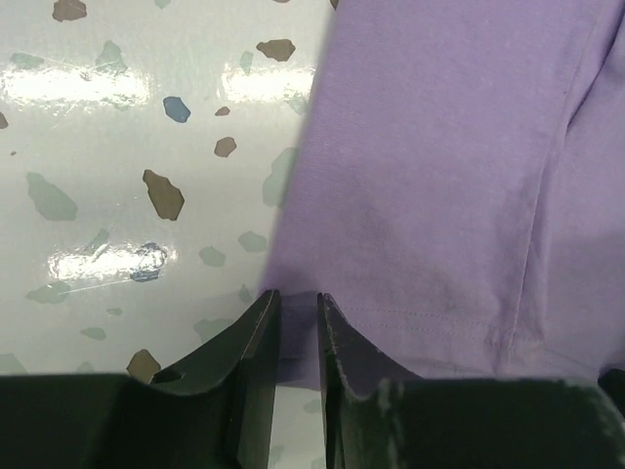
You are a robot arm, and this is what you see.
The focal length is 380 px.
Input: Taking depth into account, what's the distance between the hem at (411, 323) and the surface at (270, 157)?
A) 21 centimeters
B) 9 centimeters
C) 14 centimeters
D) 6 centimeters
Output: B
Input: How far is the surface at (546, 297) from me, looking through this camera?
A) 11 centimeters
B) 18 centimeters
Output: B
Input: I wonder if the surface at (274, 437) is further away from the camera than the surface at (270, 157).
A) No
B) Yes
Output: B
